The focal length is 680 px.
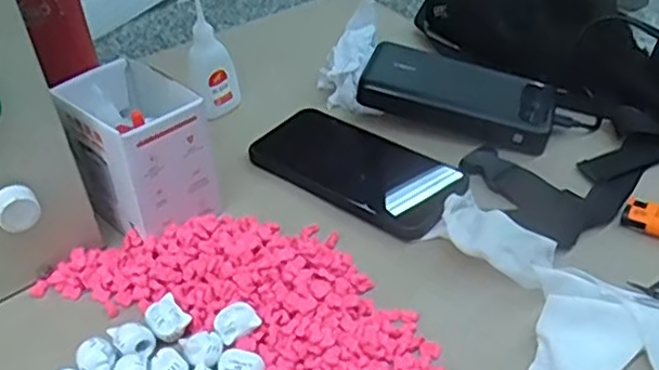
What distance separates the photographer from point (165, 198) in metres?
0.452

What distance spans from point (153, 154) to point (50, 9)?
183 millimetres

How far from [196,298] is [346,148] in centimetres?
18.6

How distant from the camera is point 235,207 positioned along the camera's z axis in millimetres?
520

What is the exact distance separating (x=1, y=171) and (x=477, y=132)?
34.1 cm

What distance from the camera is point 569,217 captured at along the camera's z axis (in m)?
0.465

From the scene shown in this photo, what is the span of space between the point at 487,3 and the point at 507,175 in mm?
202

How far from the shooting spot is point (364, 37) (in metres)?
0.608

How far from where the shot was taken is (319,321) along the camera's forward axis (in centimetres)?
39.0

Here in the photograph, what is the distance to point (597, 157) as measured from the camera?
521 mm

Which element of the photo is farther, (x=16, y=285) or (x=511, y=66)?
(x=511, y=66)

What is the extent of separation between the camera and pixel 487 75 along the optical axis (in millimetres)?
572

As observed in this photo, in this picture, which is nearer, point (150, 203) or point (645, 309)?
point (645, 309)

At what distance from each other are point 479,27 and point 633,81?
6.03 inches

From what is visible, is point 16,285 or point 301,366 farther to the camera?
point 16,285

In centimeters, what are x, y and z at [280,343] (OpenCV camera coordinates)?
(-2.8, 9.1, 38.7)

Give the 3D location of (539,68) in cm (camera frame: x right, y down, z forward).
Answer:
(19.1, -10.6, 61.7)

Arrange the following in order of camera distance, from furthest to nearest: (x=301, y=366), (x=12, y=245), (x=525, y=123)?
(x=525, y=123)
(x=12, y=245)
(x=301, y=366)

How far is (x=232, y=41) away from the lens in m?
0.739

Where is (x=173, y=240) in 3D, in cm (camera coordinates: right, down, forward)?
(-10.3, 3.7, 44.9)

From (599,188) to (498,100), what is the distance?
4.24 inches

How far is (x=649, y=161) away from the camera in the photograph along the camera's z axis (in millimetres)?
514

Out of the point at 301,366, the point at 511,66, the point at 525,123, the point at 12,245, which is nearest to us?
the point at 301,366
